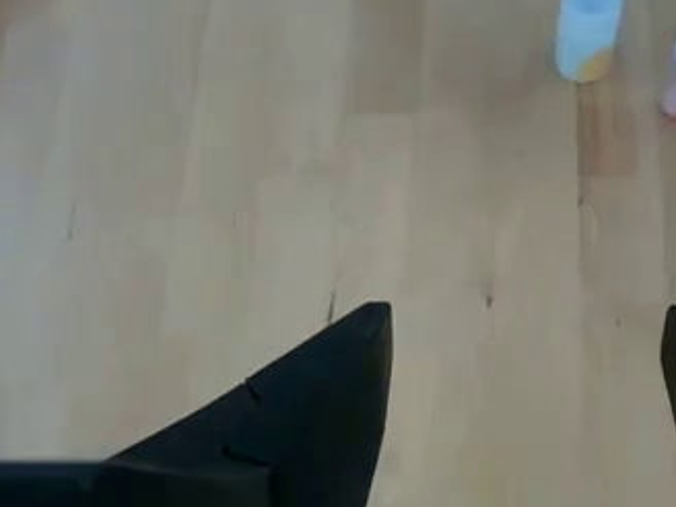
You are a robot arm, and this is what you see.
From this vantage point, how far off is pixel column 464, row 238, in inches?
14.5
Looking at this photo, what's the depth of pixel column 559, row 491, in inches?
12.7
need distance pixel column 167, row 106 to pixel column 559, row 491
Give it in inches.
12.7
What is the range offset of pixel column 200, row 198 behind pixel column 279, row 470, in inches?
13.8
Estimate the distance that separates pixel column 301, row 402 and pixel column 279, row 470. Give it in inches.
0.4
does pixel column 301, row 402 sit closer to the lens than pixel column 130, row 190 does
Yes.
